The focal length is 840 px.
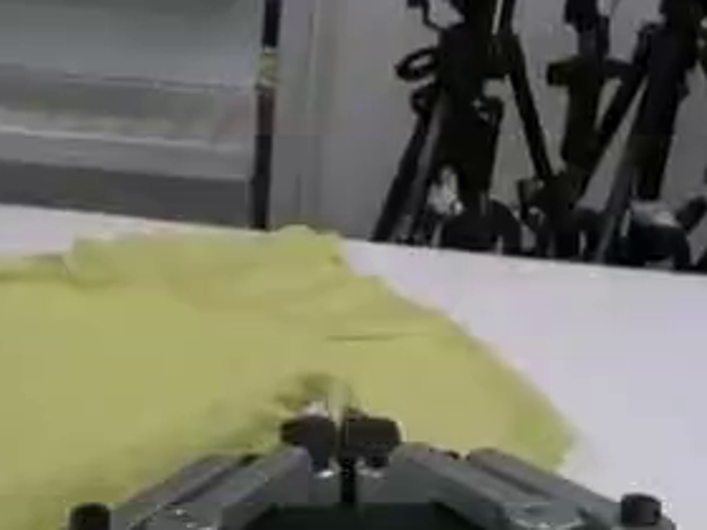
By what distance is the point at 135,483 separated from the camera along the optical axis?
0.903ft

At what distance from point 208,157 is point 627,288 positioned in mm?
590

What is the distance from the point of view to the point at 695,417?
0.36 meters

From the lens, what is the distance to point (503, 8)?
0.94 metres

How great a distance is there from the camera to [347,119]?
1466mm

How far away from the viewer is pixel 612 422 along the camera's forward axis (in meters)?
0.35

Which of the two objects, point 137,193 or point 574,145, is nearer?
point 574,145

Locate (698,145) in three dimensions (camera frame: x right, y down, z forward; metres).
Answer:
(0.500, -0.174, 1.233)

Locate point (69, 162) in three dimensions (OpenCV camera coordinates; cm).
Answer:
(-34.3, -12.3, 99.0)

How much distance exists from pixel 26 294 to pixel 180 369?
11.0cm

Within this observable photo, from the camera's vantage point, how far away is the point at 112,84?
1.27m

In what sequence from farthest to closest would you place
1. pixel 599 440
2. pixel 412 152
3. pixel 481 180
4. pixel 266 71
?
pixel 412 152
pixel 481 180
pixel 266 71
pixel 599 440

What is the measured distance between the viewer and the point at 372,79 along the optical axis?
1.45m

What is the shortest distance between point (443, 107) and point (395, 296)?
2.068 ft

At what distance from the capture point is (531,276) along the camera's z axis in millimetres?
508

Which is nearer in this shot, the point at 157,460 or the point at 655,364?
the point at 157,460

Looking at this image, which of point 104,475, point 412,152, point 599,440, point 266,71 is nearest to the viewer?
point 104,475

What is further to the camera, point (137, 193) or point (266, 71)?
point (137, 193)

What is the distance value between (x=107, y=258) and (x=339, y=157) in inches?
41.61

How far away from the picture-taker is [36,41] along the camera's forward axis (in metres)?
1.30

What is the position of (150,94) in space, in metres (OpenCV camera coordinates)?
(-0.300, -0.250, 1.216)

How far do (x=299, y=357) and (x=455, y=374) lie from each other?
70mm

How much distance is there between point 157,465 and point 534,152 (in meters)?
0.93
